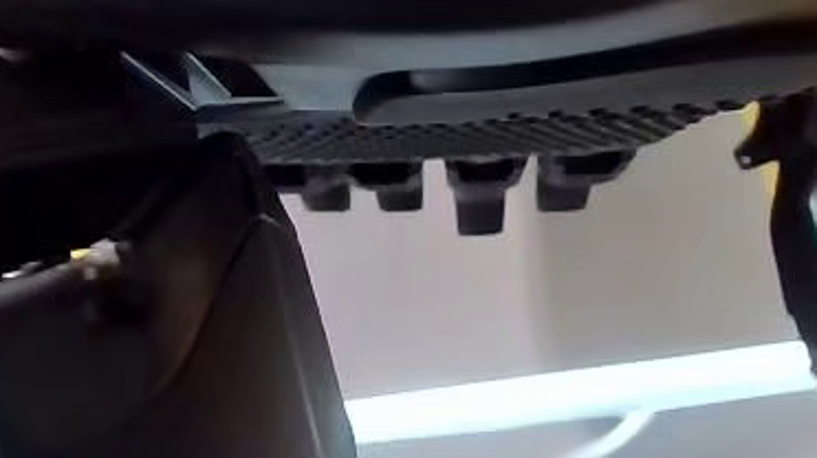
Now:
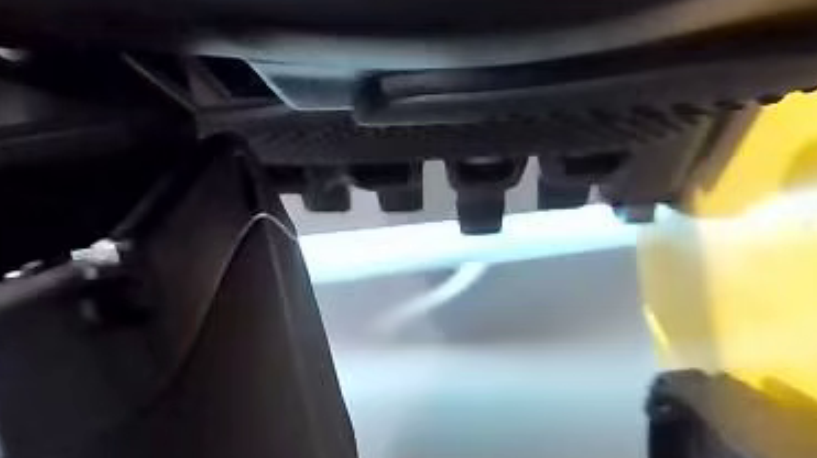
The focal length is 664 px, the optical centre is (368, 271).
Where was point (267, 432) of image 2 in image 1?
on the gripper
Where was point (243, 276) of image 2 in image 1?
on the gripper
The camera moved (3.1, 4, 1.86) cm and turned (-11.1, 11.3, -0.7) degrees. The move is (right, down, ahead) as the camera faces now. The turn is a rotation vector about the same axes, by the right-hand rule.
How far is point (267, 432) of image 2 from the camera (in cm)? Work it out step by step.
Same point in image 1: it moves with the camera, so can't triangulate
Depth ≈ 6.5 cm
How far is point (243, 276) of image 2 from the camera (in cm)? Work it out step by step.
Same point in image 1: it moves with the camera, so can't triangulate
Depth ≈ 6.6 cm
